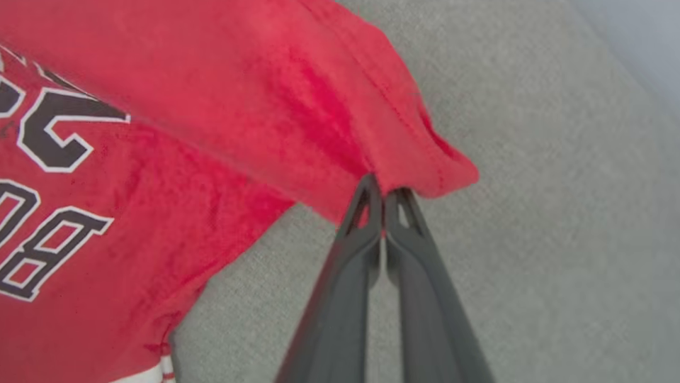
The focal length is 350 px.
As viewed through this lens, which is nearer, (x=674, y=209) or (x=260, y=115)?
(x=260, y=115)

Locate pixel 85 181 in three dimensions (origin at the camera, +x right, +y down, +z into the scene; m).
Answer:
(-0.140, -0.006, 0.204)

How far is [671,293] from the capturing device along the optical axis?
0.761 feet

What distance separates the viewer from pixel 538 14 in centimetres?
21.6

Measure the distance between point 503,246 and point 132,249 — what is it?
222 millimetres

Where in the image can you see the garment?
[175,53]

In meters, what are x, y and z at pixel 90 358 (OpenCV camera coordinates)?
(-0.139, 0.093, 0.211)

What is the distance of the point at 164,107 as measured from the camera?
0.623ft

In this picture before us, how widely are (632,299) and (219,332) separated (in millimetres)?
279

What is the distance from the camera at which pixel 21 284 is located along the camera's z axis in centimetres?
20.4

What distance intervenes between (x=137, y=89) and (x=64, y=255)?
0.331 feet

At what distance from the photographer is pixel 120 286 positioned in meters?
0.208

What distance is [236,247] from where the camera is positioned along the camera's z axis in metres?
0.210

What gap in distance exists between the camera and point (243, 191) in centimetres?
21.0

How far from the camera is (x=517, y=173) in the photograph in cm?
21.5

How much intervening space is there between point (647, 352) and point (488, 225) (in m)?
0.164
